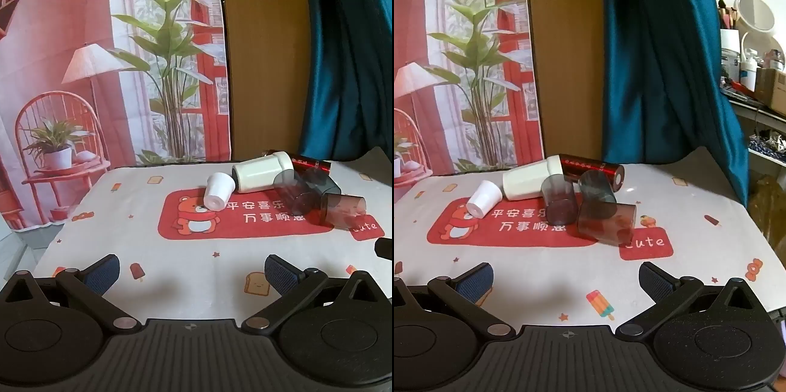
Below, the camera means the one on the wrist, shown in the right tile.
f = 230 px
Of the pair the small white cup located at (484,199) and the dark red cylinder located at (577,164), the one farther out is the dark red cylinder.
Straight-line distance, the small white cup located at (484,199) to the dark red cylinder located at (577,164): 23.2 cm.
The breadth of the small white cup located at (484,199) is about 5.2 cm.
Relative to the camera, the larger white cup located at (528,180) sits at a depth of 47.4 cm.
